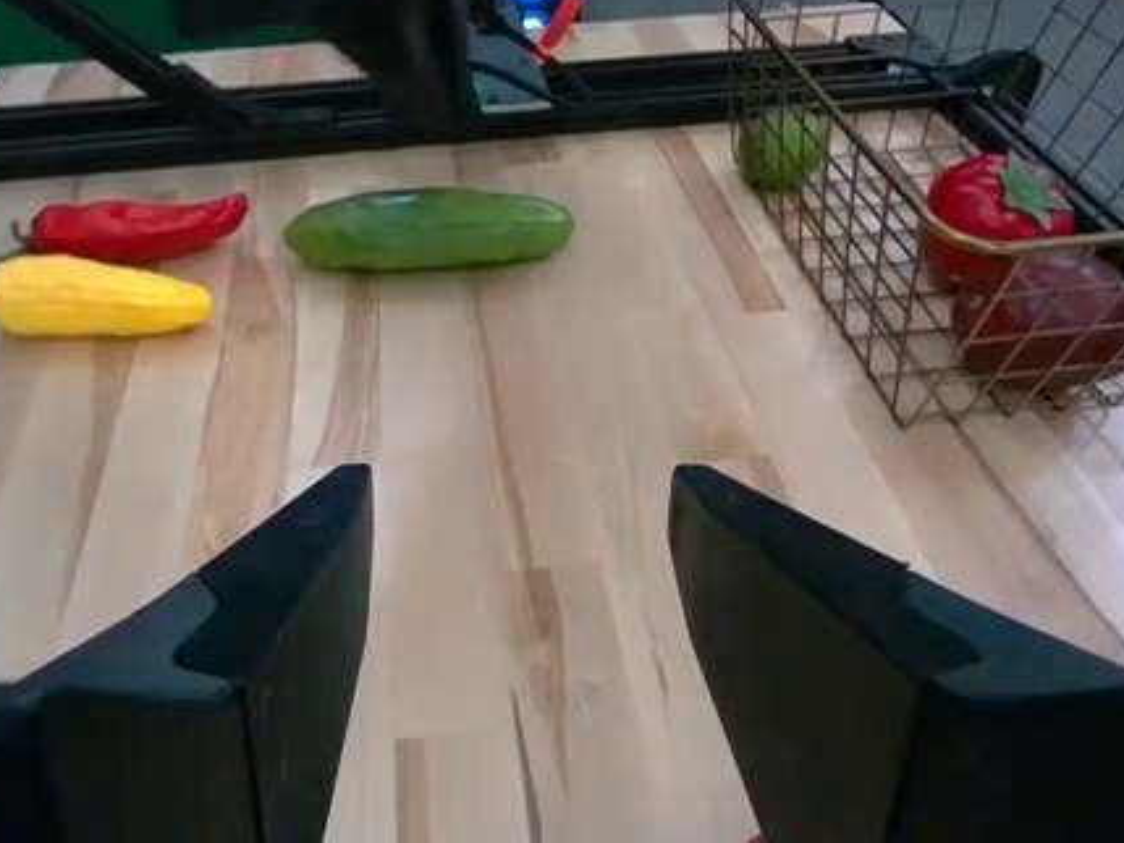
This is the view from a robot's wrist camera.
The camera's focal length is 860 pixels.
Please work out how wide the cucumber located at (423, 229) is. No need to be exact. 2 inches
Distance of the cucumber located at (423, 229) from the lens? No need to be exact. 19 inches
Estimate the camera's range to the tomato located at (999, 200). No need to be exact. 17 inches
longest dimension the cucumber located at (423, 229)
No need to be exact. 6 inches
